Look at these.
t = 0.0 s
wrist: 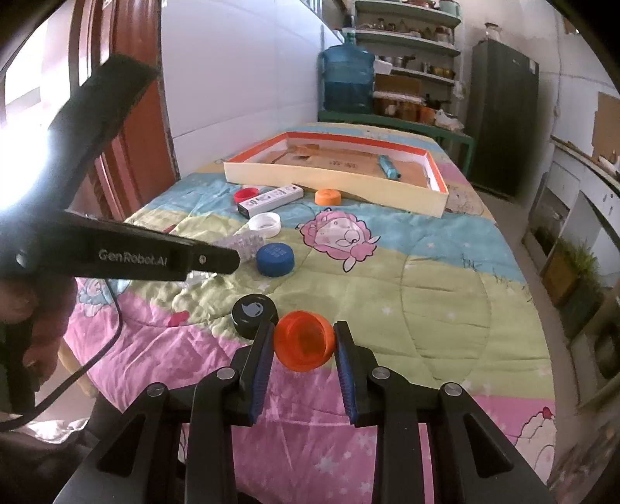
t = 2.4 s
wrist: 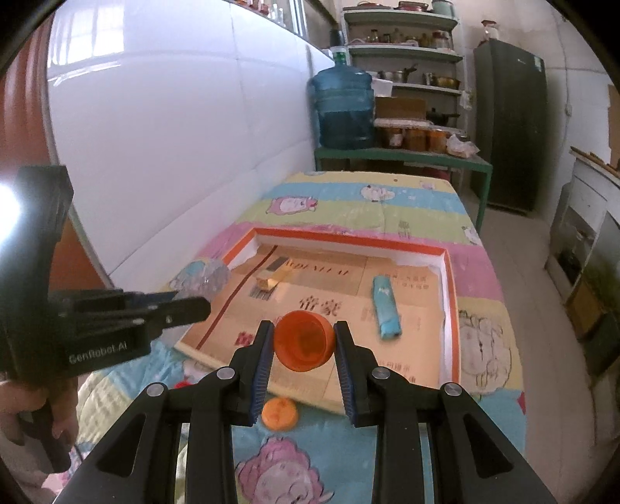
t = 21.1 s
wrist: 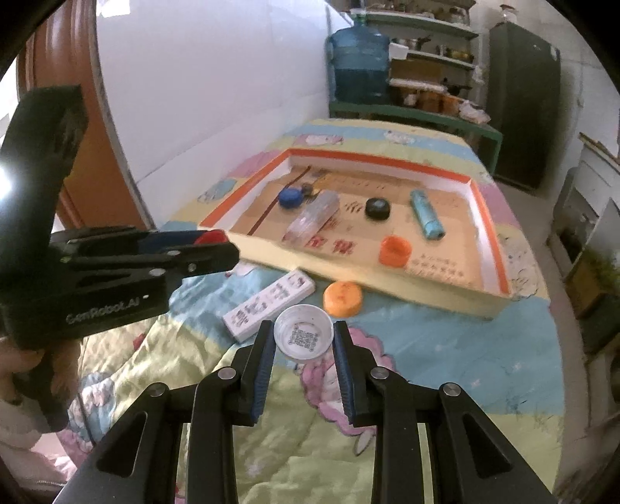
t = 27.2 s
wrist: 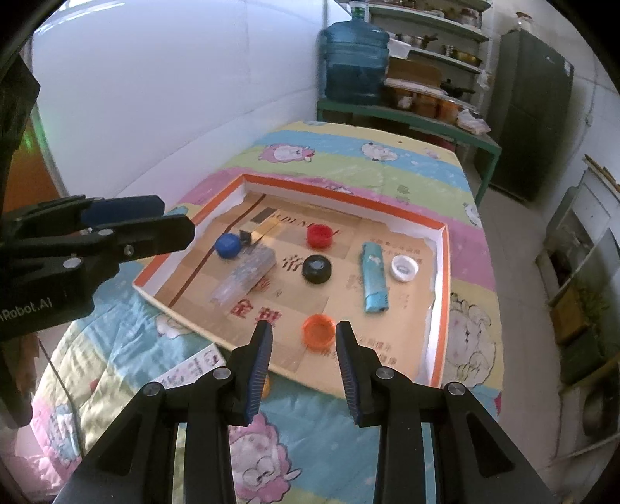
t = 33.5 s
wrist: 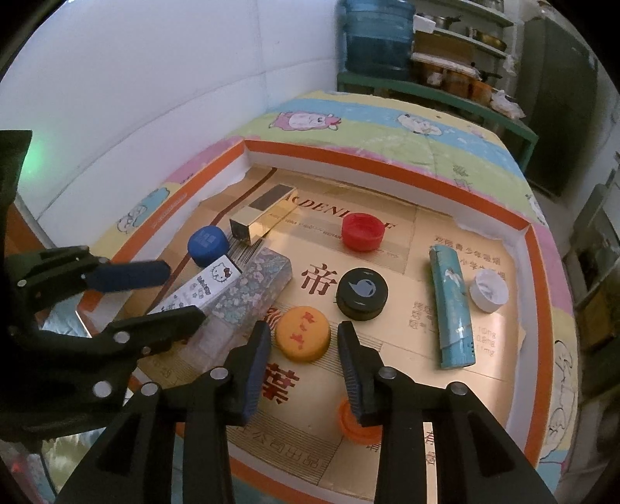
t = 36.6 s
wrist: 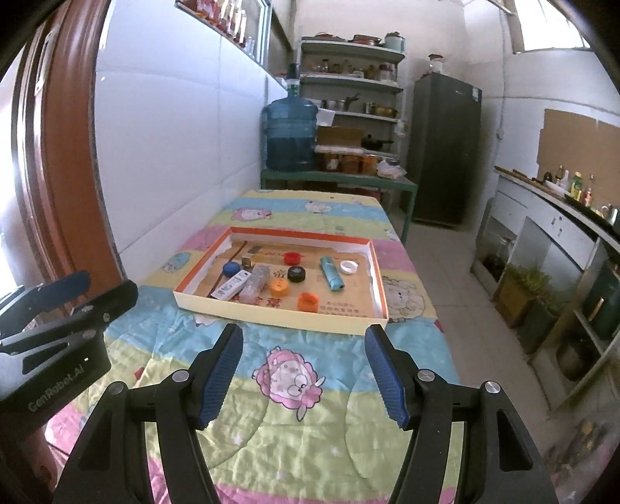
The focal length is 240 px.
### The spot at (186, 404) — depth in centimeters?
6.2

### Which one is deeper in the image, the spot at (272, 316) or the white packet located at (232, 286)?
white packet located at (232, 286)

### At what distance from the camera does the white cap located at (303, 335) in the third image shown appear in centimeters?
12.0

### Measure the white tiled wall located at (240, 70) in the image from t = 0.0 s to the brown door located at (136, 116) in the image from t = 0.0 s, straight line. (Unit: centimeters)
30.9

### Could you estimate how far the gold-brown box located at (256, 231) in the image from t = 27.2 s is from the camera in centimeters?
26.4

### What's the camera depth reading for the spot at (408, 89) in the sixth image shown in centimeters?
166.7

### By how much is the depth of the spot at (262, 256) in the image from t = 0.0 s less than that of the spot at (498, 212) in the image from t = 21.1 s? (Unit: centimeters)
8.6

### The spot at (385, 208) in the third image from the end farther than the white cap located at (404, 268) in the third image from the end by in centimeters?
4.4

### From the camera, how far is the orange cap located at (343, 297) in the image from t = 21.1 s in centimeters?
17.9

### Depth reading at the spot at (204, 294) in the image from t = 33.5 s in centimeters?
13.5

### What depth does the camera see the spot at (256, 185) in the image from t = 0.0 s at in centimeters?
30.3

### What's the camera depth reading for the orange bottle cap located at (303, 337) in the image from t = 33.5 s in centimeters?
11.8

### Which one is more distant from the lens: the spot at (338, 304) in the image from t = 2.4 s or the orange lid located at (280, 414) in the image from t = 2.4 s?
spot at (338, 304) in the image from t = 2.4 s

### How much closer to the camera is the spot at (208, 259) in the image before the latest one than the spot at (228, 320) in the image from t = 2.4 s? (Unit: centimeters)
11.6

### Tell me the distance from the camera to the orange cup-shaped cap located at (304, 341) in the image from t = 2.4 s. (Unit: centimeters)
10.8

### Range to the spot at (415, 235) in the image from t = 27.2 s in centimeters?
28.7

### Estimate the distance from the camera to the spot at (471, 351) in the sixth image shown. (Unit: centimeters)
85.9

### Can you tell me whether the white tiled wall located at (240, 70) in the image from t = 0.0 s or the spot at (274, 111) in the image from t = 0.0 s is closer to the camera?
white tiled wall located at (240, 70) in the image from t = 0.0 s

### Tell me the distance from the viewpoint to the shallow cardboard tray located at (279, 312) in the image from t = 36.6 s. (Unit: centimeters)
29.4

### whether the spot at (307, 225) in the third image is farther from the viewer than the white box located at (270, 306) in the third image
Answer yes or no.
yes

